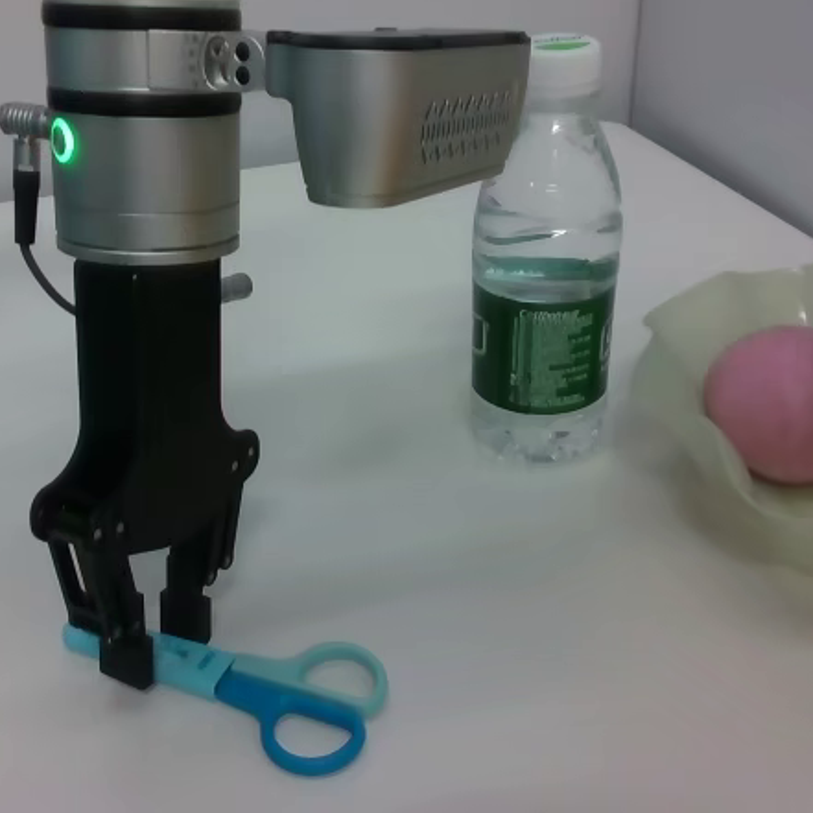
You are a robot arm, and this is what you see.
Need the bottle's length.
A. 35.0 centimetres B. 18.0 centimetres
B. 18.0 centimetres
Determine whether the bottle is narrower than 3 centimetres.
A. No B. Yes
A. No
the scissors or the pink peach nearer to camera
A. the pink peach B. the scissors
B. the scissors
Work out how far the bottle is from the camera's viewpoint.
A. 75.8 centimetres B. 45.5 centimetres C. 27.3 centimetres
B. 45.5 centimetres
